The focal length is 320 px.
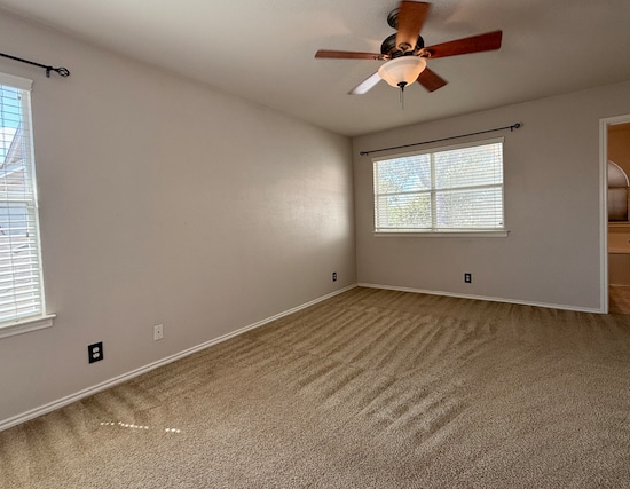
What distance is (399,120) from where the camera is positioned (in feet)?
13.7

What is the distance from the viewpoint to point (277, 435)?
1771 millimetres

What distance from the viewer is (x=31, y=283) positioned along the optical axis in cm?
200

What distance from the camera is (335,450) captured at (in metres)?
1.64

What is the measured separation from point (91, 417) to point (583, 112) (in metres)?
5.08

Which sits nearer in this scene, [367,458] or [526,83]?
[367,458]

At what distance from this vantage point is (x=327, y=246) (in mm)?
4516

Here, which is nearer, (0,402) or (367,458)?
(367,458)

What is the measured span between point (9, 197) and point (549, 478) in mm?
3135

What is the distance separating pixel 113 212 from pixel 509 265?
4.20m

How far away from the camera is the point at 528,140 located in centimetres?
364

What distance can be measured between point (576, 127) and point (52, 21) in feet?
15.5

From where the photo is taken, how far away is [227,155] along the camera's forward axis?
310 cm

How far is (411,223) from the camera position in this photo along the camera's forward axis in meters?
4.59

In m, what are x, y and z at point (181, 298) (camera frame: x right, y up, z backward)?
(-1.14, -0.46, -2.79)

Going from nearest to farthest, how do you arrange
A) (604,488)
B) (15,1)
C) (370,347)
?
(604,488) → (15,1) → (370,347)

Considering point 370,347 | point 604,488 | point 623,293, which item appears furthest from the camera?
point 623,293

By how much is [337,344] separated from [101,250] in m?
2.03

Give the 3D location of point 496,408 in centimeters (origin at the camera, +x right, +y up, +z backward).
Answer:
(108, -96, -191)

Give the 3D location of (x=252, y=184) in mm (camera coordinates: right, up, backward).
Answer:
(-663, 642, -3379)

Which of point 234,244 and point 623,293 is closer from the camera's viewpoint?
point 234,244

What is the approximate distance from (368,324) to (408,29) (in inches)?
105

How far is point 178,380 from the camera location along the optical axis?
7.87 ft
